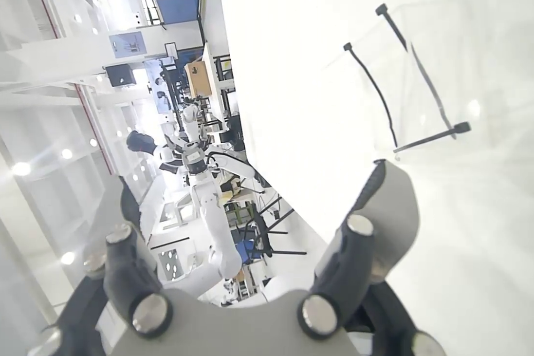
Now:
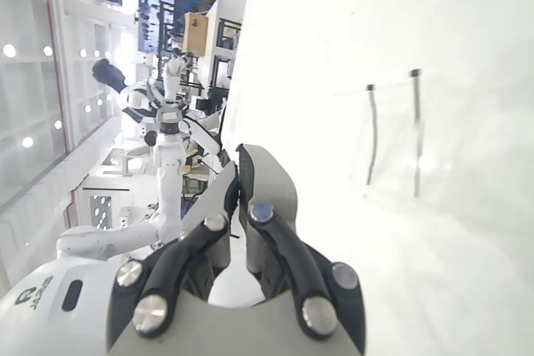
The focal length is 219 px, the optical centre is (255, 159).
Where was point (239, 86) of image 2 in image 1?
[246, 107]
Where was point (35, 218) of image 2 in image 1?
hidden
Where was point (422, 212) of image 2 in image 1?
[469, 153]
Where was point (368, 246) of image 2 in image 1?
[426, 215]
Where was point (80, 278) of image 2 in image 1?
hidden
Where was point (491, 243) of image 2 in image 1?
out of view
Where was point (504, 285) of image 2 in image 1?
out of view
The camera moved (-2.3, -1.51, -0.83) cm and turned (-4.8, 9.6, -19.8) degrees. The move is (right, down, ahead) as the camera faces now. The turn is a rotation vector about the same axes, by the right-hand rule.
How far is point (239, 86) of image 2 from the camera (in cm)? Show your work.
In image 1: (246, 107)
Lens distortion: small
Corrected for the turn = (246, 107) rotated by (4.8, -9.6, 19.8) degrees = (231, 80)
Parallax in x = 231 − 239 = -8 px, too small to triangulate
Depth ≈ 71.9 cm
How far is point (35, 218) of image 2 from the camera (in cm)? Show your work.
In image 1: hidden, so can't triangulate
Depth ≈ 374.5 cm
